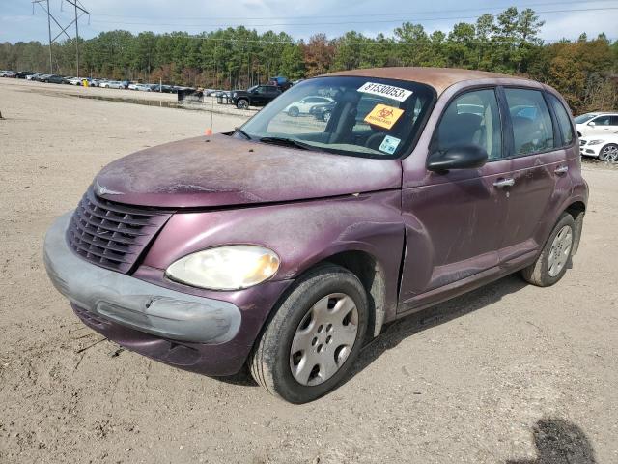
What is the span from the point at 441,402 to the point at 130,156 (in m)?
2.41

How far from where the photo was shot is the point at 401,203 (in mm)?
3096

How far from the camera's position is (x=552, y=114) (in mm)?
4617

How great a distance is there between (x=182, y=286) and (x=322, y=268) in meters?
0.72

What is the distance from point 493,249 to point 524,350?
29.7 inches

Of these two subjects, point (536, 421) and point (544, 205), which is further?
point (544, 205)

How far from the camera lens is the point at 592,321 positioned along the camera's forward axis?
429 centimetres

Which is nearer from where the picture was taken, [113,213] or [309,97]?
[113,213]

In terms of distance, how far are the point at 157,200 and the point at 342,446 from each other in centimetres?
150

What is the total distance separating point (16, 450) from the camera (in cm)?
237

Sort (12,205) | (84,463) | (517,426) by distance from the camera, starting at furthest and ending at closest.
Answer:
(12,205) → (517,426) → (84,463)

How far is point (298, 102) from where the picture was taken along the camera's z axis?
13.3 feet

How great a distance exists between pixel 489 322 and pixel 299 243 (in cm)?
223

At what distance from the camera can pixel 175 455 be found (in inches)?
95.0

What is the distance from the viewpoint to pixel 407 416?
283 cm

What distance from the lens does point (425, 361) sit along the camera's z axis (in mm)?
3426

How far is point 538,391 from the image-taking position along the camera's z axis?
3154 mm

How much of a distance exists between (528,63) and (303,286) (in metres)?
78.1

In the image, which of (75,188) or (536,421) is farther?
(75,188)

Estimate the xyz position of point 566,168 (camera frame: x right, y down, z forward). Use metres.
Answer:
(2.27, -0.56, 4.59)

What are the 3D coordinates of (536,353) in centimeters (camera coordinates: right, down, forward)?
(159, 85, 366)

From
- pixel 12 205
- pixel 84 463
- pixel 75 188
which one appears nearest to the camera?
pixel 84 463

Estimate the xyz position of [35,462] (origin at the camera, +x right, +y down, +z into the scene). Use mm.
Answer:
(-1211, 1019, 2309)
